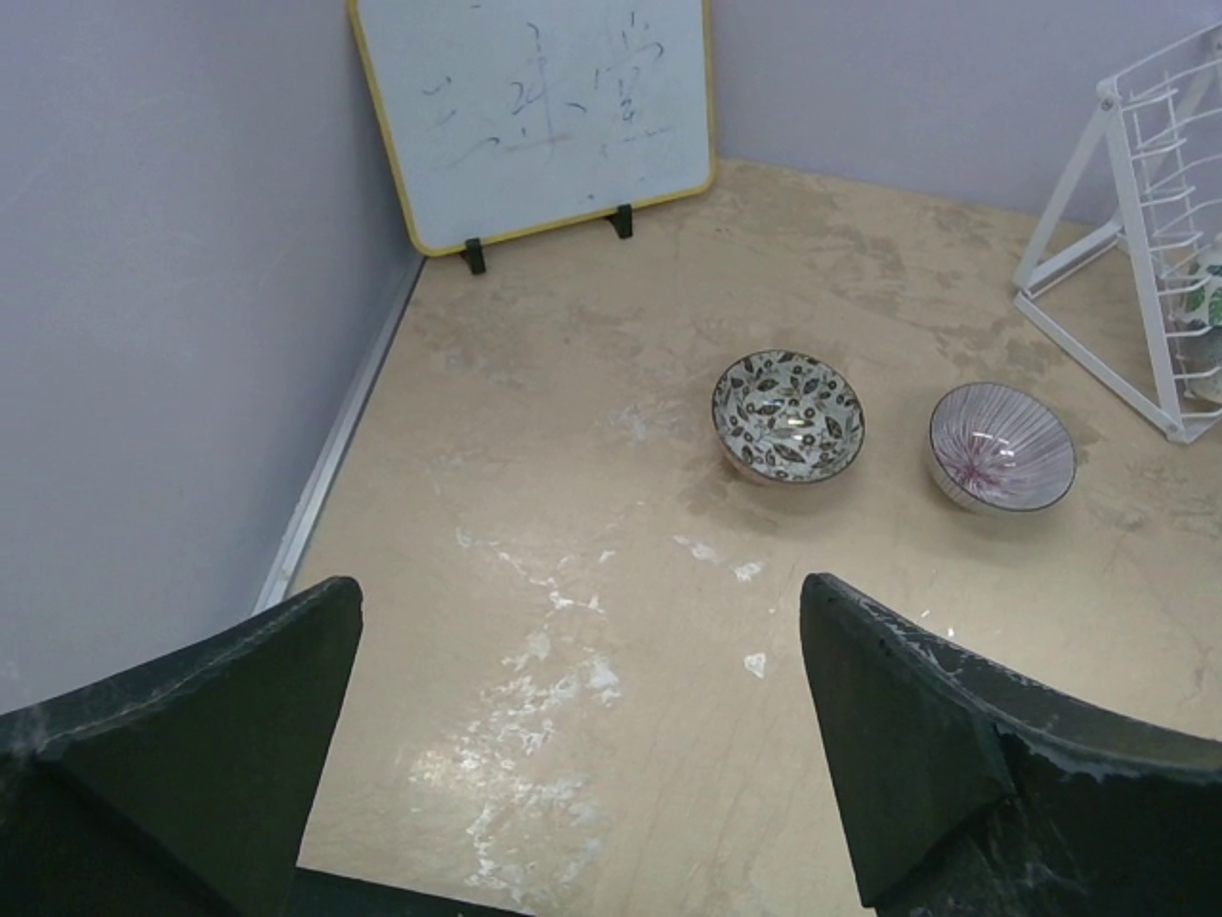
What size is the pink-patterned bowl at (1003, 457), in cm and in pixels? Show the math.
True size ≈ 10.3 cm
Opposite edges: (1002, 384), (1002, 512)
Size in pixels = 512 - 384 = 128 px
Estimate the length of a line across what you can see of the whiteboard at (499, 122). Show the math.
True size ≈ 29.7 cm
Opposite edges: (383, 127), (711, 115)
Size in pixels = √((711 - 383)² + (127 - 115)²) = 328 px
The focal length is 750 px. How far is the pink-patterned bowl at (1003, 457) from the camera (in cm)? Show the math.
Depth = focal length · true size / size in pixels = 750 · 10.3 / 128 = 60.4 cm
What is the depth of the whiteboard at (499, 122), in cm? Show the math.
Depth = focal length · true size / size in pixels = 750 · 29.7 / 328 = 67.9 cm
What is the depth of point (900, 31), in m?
0.65
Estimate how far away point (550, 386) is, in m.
0.63
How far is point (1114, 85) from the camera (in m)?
0.55
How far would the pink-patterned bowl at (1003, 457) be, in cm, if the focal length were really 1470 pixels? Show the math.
Depth = focal length · true size / size in pixels = 1470 · 10.3 / 128 = 118.3 cm
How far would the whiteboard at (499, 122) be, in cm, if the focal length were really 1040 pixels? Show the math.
Depth = focal length · true size / size in pixels = 1040 · 29.7 / 328 = 94.2 cm
